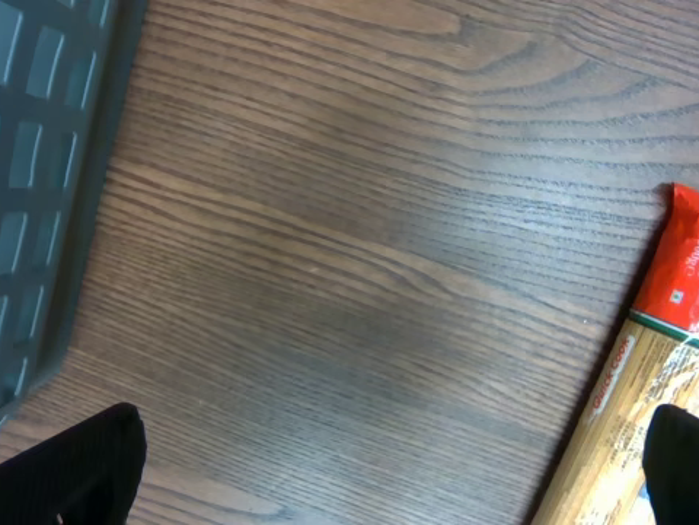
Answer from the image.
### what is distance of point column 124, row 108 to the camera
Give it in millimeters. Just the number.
270

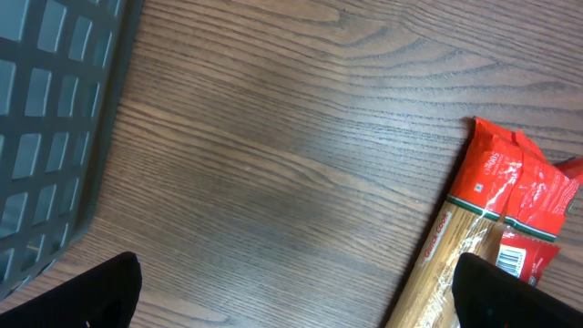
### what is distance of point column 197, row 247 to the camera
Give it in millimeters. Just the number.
263

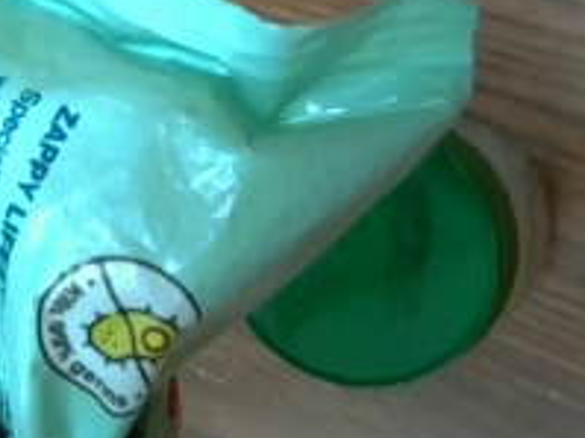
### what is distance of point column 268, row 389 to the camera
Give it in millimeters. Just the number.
334

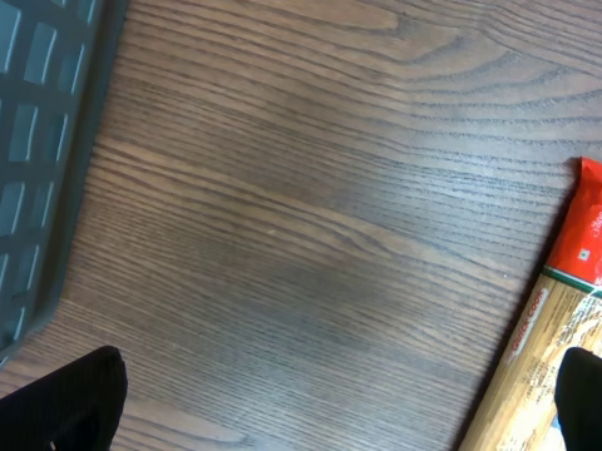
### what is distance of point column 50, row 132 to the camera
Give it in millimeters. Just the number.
215

